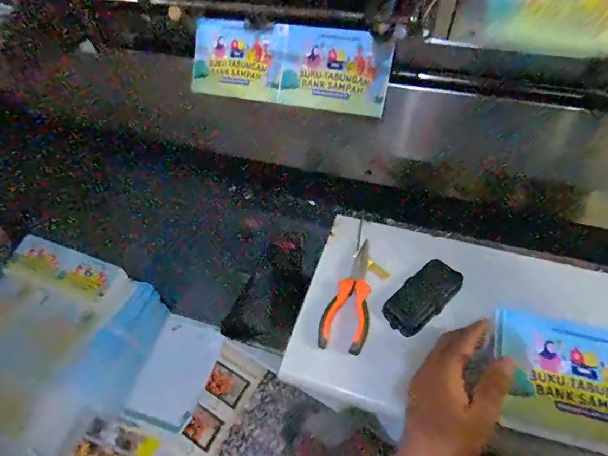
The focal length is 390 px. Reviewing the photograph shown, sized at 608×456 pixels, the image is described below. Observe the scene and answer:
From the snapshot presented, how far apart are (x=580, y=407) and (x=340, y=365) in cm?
24.0

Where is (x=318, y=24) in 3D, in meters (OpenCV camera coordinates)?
(0.020, -0.288, 0.546)

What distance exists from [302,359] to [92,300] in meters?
0.849

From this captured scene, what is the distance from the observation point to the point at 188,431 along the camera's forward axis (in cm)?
102.2

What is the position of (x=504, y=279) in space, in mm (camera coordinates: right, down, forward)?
(290, 75, 558)

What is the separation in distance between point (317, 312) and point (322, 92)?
0.315m

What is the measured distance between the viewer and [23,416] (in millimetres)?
931

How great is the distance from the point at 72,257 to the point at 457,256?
3.141 feet

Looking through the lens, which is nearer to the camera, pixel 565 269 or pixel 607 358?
pixel 607 358

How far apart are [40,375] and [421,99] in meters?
1.092

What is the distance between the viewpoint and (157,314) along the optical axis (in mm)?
1156

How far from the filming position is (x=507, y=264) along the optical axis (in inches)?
21.71

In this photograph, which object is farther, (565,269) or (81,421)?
(81,421)

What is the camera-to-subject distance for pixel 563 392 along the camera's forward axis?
0.384m

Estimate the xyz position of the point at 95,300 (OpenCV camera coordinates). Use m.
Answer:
(-0.577, 0.200, 1.068)

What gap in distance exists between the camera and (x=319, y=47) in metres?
0.552

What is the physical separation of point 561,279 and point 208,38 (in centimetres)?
62.4

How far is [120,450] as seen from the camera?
39.69 inches

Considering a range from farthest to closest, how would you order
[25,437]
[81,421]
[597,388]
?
1. [81,421]
2. [25,437]
3. [597,388]

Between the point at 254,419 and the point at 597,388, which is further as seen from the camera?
the point at 254,419

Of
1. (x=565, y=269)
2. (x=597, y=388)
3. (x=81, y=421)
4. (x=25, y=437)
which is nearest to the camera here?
(x=597, y=388)

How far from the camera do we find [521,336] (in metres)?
0.411

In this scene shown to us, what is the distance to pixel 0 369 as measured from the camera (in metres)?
0.906
